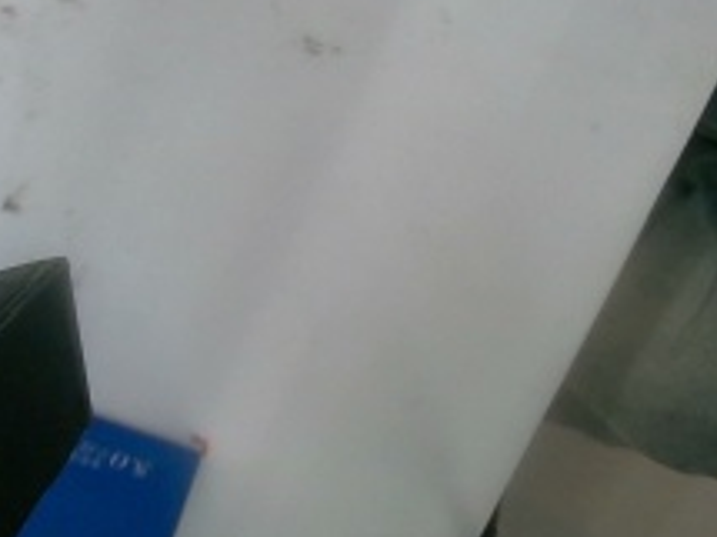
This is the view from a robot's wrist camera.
Let me know the depth of the point at 601,131.
A) 10.6 centimetres
B) 30.6 centimetres
C) 52.2 centimetres
D) 18.0 centimetres
B
Tell me the distance from the viewpoint to the blue box at pixel 108,528.
A) 16.2 centimetres
B) 27.2 centimetres
B
how far between the point at 601,131 and the blue box at pixel 108,528
A) 25.4 centimetres
B) 10.1 centimetres
C) 16.0 centimetres
A
Which has more distance from the camera: the point at 491,435 or the point at 131,8?
A) the point at 491,435
B) the point at 131,8
A
